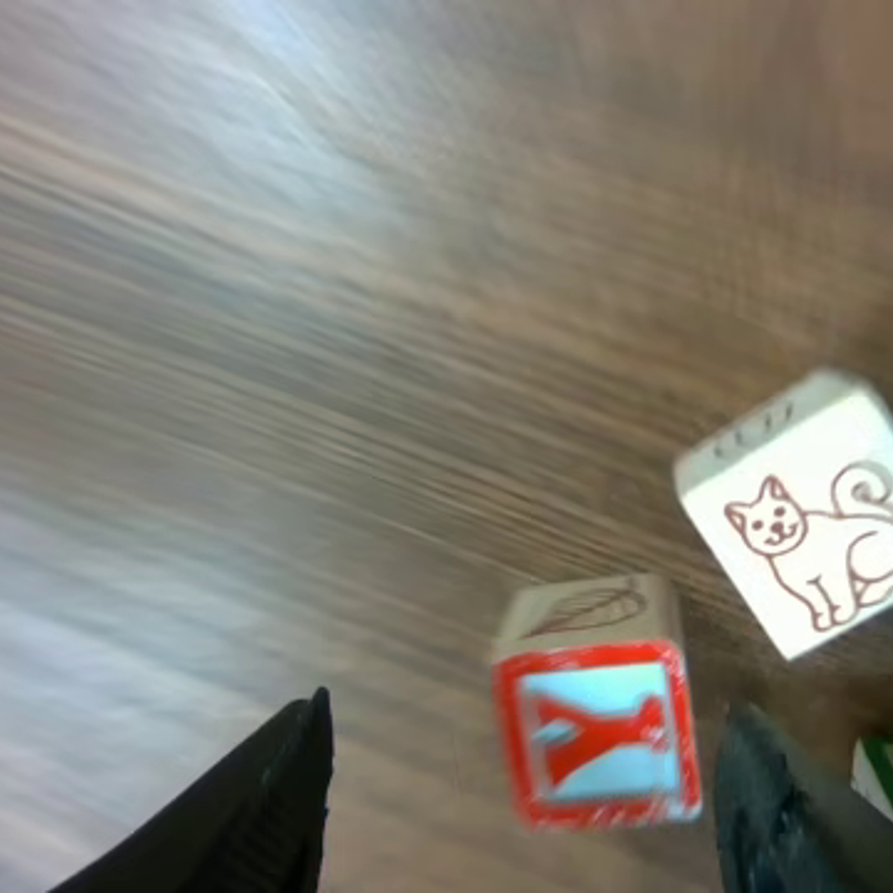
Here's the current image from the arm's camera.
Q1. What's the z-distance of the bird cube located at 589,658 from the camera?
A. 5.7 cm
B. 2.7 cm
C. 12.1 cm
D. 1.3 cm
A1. C

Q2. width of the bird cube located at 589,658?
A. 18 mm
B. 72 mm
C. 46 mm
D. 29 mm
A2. D

